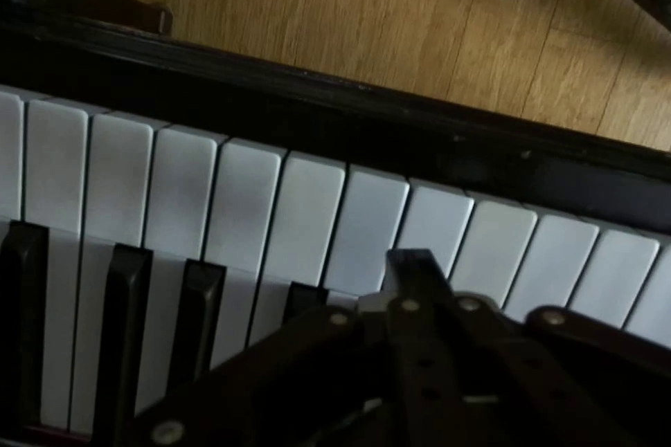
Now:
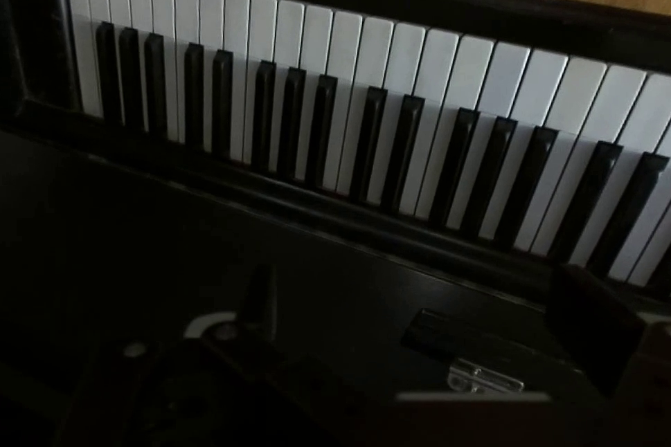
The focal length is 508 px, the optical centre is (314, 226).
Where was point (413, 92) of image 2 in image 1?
[202, 254]
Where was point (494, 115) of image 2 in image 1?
[355, 295]
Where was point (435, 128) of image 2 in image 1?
[250, 317]
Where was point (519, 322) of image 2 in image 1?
out of view
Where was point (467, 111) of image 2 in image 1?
[305, 287]
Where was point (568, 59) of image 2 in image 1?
[472, 202]
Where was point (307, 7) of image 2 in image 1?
out of view
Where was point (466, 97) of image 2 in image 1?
[301, 264]
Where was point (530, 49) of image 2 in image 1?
[409, 183]
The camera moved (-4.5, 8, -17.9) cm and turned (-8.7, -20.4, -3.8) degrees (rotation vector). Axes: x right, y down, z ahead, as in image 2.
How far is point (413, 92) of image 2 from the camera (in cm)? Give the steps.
Same point in image 1: (202, 254)
Lens distortion: small
Corrected for the turn = (202, 254) rotated by (8.7, 20.4, 3.8) degrees = (386, 175)
Shift in y = 175 − 92 = 83 px
Pixels from centre = 175 − 226 = -51 px
Depth = (focal length × move down − pixels from centre × move ahead) ÷ shift = (508 × 8 − (-51) × (-17.9)) ÷ 83 = (4064 − 912.9) ÷ 83 = 3151.1 ÷ 83 = 38.0 cm
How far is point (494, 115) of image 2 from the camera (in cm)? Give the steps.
Same point in image 1: (355, 295)
Lens distortion: small
Corrected for the turn = (355, 295) rotated by (8.7, 20.4, 3.8) degrees = (547, 229)
Shift in y = 229 − 115 = 114 px
Pixels from centre = 229 − 226 = 3 px
Depth = (focal length × move down − pixels from centre × move ahead) ÷ shift = (508 × 8 − 3 × (-17.9)) ÷ 114 = (4064 − (-53.7)) ÷ 114 = 4117.7 ÷ 114 = 36.1 cm
